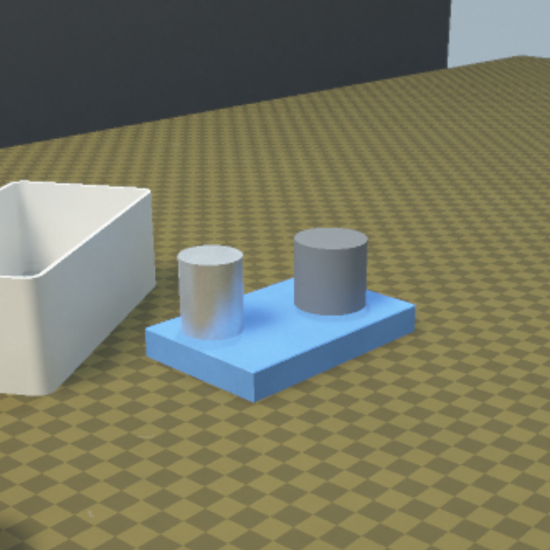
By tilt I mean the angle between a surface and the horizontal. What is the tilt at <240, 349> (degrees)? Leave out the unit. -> 0
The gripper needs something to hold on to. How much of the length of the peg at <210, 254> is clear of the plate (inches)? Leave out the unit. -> 1.2
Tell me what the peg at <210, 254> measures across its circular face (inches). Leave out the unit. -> 1.0
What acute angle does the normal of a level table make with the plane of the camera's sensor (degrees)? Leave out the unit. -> 19
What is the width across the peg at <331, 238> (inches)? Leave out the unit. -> 1.2
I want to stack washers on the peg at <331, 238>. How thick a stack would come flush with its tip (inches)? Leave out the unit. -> 1.1
